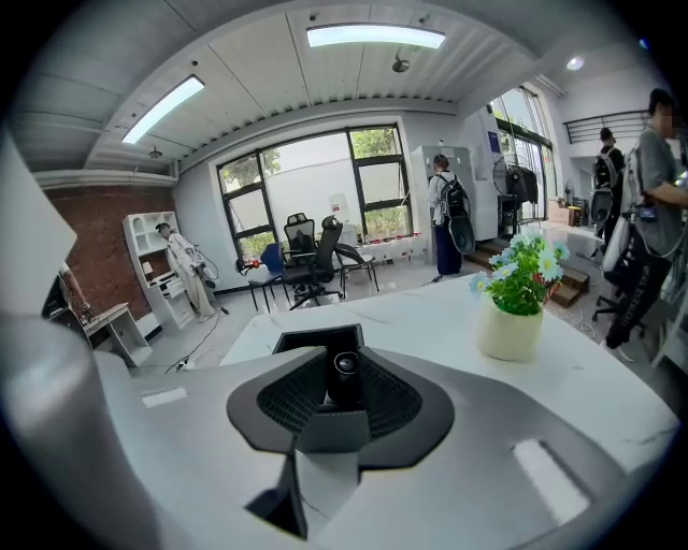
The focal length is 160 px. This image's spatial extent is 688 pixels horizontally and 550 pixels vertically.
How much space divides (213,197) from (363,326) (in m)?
3.56

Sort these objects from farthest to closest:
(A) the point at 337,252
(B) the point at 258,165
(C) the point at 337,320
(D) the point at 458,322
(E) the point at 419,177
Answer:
(B) the point at 258,165, (E) the point at 419,177, (A) the point at 337,252, (C) the point at 337,320, (D) the point at 458,322

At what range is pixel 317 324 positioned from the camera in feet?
1.20

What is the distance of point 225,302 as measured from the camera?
2469 mm

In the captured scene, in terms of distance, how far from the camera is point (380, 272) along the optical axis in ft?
8.41

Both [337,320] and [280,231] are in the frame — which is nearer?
[337,320]

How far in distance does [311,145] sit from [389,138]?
1.47 m

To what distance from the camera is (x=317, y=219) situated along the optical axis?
288.9 cm

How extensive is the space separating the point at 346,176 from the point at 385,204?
0.87 metres

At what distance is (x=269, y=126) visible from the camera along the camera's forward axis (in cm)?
200.2

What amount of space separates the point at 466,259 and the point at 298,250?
2751 mm

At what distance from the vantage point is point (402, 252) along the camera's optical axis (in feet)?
8.65

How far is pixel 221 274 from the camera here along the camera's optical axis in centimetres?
282.2

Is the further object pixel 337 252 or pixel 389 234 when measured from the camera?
pixel 389 234

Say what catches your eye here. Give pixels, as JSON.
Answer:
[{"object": "flower pot", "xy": [507, 332]}, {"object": "pen", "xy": [344, 364]}]

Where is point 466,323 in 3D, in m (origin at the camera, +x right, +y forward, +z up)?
(0.241, 0.267, -0.109)

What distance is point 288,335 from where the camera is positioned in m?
0.17

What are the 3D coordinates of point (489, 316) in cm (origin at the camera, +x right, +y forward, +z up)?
(22.8, 19.8, -7.5)
